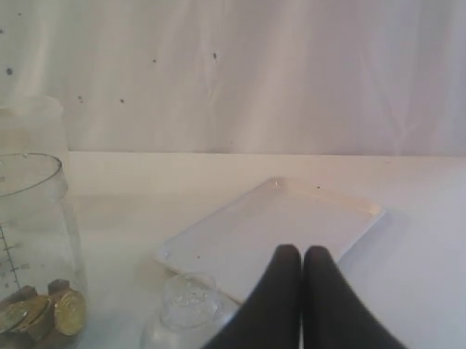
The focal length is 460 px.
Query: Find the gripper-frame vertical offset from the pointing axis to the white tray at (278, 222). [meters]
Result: It's 0.18 m down.
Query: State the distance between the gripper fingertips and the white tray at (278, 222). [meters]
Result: My estimate: 0.44 m.
